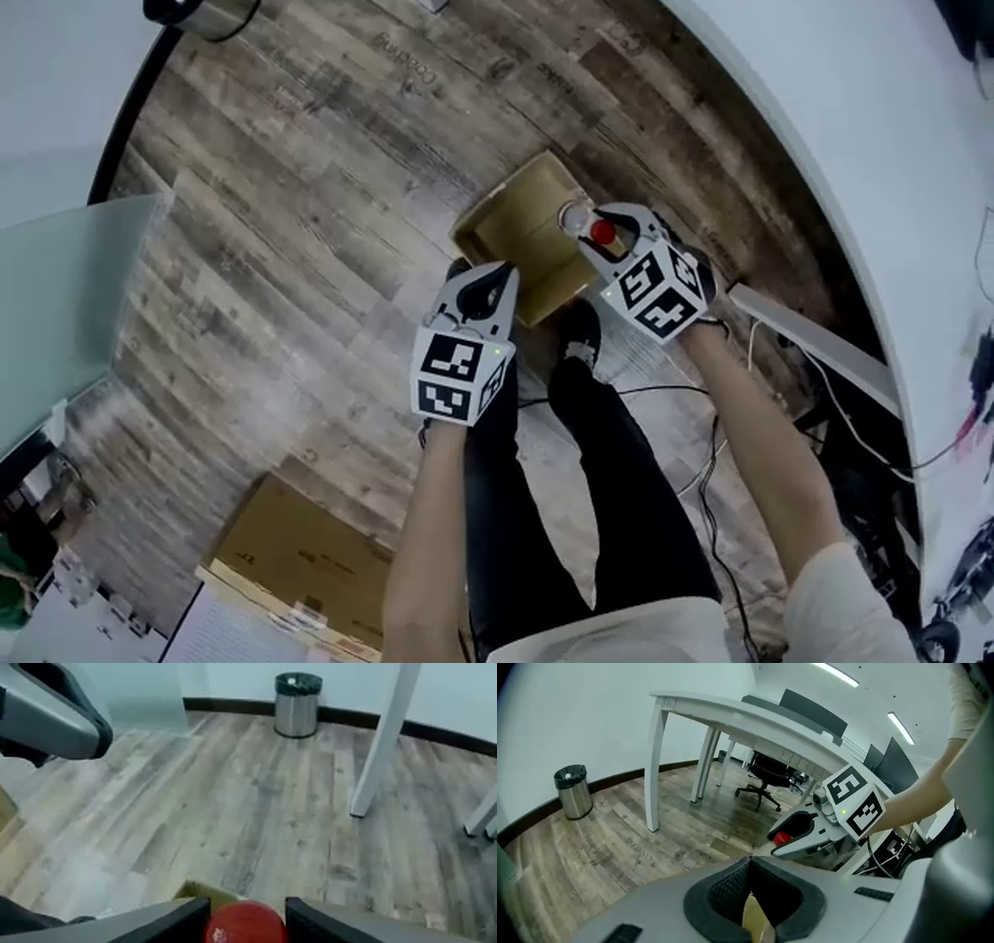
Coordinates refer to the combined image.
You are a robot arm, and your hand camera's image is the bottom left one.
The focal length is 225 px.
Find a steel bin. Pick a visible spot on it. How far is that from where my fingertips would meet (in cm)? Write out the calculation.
Where the fingertips would meet: pixel (241, 891), depth ≈ 10.7 cm
Steel bin: pixel (298, 706), depth ≈ 106.3 cm
Forward = object depth − fingertip depth = 106.3 − 10.7 = 95.6 cm
Right of the fingertips ≈ 21.9 cm
Down from the fingertips ≈ -44.0 cm
Straight-line distance = √(forward² + right² + down²) = √(95.6² + 21.9² + (-44.0)²) = 107.5 cm
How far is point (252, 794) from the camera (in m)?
0.877
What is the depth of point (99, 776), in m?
1.009
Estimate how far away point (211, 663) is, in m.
1.263
